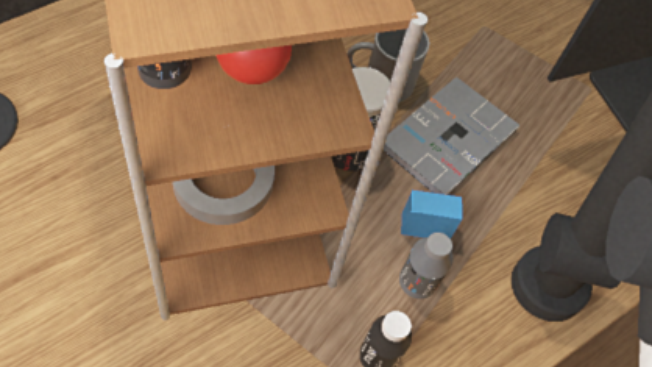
Between the box seen at <431, 214> and the book seen at <450, 138>, the distance is 17.1cm.
The direct distance between the spot at <464, 99> and the spot at <507, 136> works out to 8.6cm.
The distance between the lens and the book seen at <450, 138> is 109.1cm.
The box seen at <431, 214> is at a depth of 96.6cm.
The spot at <637, 127> lies at a distance from the spot at <113, 135> of about 68.7cm.
The range from the camera to the spot at <113, 135> is 104.9cm.
When the spot at <507, 136> and the spot at <637, 127> are compared by distance to the camera, the closer is the spot at <637, 127>.
Seen from the camera, the spot at <414, 117> lies at a depth of 110.2cm.
